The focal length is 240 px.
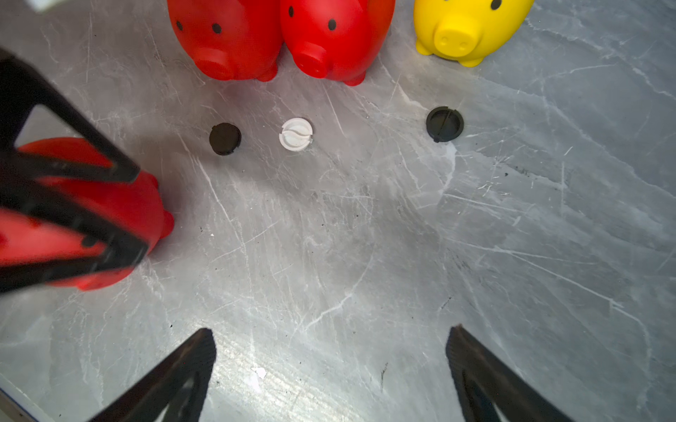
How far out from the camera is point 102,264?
0.110 metres

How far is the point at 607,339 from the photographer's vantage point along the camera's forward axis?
18.7cm

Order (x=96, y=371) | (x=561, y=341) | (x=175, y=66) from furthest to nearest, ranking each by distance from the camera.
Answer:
(x=175, y=66), (x=96, y=371), (x=561, y=341)

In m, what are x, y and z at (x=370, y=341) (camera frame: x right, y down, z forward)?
(0.034, 0.110, 0.205)

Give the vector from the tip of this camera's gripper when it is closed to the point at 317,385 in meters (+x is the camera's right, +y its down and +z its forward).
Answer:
(-0.012, 0.092, 0.106)

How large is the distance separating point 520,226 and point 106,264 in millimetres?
295

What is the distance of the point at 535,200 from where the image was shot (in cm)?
21.7

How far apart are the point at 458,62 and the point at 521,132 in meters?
0.094

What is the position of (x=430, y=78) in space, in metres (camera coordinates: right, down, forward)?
(0.109, -0.129, 0.258)

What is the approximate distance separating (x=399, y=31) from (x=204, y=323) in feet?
1.178

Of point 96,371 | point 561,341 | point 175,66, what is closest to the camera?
point 561,341

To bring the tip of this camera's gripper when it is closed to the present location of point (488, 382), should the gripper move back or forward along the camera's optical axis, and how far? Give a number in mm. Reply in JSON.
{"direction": "back", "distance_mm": 23}

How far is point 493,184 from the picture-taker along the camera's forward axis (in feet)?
0.737

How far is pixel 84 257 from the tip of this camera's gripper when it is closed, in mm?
115

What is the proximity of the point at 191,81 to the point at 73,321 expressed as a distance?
0.895ft

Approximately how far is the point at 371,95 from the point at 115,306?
335mm

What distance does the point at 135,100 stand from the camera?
0.296 m

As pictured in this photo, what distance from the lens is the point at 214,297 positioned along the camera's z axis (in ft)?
0.750

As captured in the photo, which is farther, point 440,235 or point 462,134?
point 462,134

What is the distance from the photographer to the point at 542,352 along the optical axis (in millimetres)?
190

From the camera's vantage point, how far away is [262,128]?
26.6 centimetres

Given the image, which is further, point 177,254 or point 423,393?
point 177,254

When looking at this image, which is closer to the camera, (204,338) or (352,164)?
(204,338)

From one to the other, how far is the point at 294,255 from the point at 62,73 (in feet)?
1.321

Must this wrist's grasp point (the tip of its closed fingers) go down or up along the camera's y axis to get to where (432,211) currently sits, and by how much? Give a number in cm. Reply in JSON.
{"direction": "up", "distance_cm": 4.6}

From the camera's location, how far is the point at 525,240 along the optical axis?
0.690ft

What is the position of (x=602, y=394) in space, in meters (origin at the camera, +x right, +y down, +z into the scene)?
(0.206, 0.133, 0.179)
